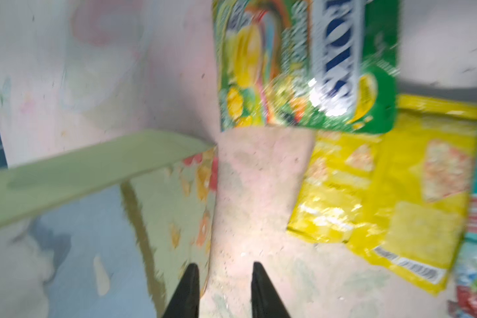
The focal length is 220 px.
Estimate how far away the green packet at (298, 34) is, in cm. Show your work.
Physical size ≈ 15.5 cm
Edge pixels: (214, 33), (397, 37)
Size in the image = √((397 − 214)² + (37 − 33)²) = 183 px
Depth = focal length × physical size / size in the image = 220 × 15.5 / 183 = 18.6 cm
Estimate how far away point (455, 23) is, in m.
0.17
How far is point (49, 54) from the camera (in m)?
0.42
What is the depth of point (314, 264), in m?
0.24
